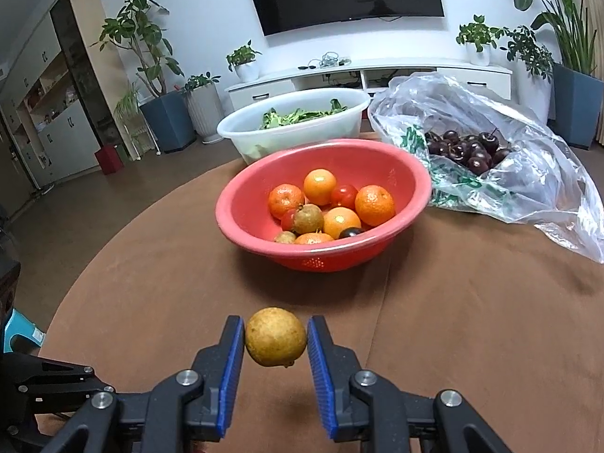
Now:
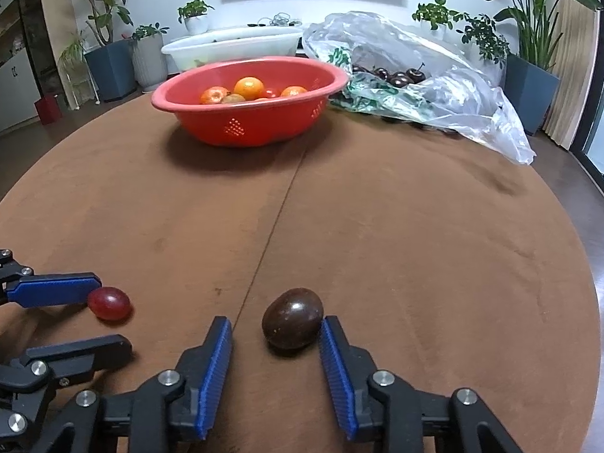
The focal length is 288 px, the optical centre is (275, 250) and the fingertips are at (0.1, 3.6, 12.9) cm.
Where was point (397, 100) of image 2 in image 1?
[481, 196]
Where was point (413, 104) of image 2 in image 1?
[497, 199]
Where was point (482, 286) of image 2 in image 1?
[548, 431]
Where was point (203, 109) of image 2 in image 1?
[278, 251]
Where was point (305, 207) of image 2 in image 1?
[391, 360]
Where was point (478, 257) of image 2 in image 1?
[551, 395]
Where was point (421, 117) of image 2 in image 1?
[506, 215]
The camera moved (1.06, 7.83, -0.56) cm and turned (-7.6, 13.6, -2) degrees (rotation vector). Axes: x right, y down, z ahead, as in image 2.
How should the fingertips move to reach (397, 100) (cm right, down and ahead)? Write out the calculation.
Match in image 1: (481, 196)
Lens distortion: too large to triangulate
Depth by eye ≈ 24.4 cm
Right of the camera ≈ 12.4 cm
Down from the camera ≈ -15.2 cm
From the fingertips = (right, down, depth) - fingertips = (12.4, -15.2, 24.4) - (0.1, 3.6, 12.9) = (12.3, -18.8, 11.5) cm
Would closing now pinch that exact spot? no
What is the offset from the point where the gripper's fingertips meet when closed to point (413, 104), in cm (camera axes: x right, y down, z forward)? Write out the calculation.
Match in image 1: (497, 199)
Lens distortion: too large to triangulate
Depth by eye ≈ 23.8 cm
Right of the camera ≈ 13.9 cm
Down from the camera ≈ -14.7 cm
From the fingertips = (right, down, depth) - fingertips = (13.9, -14.7, 23.8) - (0.1, 3.6, 12.9) = (13.8, -18.3, 10.9) cm
Would closing now pinch that exact spot? no
